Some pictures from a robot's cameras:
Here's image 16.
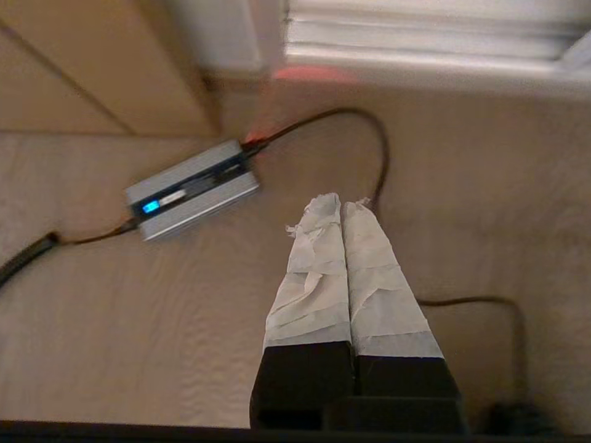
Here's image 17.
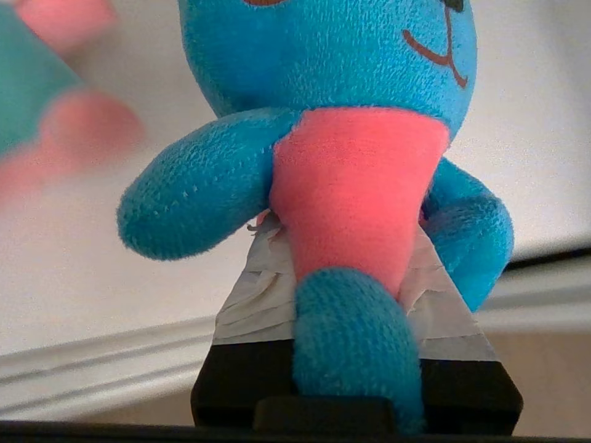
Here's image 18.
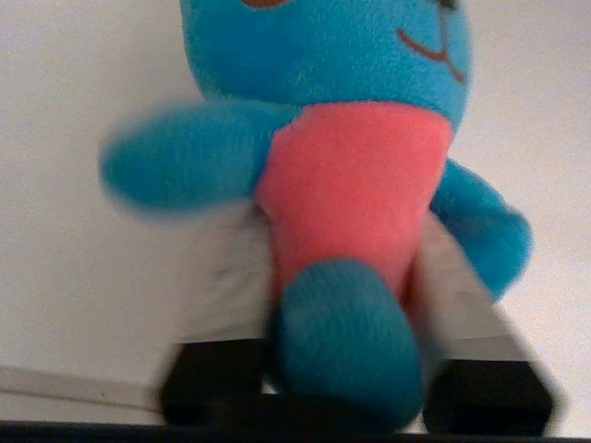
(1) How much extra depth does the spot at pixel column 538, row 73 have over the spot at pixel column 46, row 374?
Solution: 9.8 cm
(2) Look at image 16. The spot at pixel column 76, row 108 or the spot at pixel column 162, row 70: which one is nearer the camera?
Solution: the spot at pixel column 162, row 70
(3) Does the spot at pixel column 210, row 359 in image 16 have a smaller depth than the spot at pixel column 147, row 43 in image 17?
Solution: no
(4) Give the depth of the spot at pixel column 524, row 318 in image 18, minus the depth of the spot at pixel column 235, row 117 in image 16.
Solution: -55.4 cm
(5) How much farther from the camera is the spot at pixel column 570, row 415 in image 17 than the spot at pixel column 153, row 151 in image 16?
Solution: 31.4 cm
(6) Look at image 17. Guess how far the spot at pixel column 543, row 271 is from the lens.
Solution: 52.5 cm
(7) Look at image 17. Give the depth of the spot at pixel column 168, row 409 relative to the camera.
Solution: 65.3 cm
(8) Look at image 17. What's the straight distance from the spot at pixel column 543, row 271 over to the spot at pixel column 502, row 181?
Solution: 18.5 cm
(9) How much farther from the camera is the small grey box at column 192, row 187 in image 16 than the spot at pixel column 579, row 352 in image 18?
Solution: 48.6 cm
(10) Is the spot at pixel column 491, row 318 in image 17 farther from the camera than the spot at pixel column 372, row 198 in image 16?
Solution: no
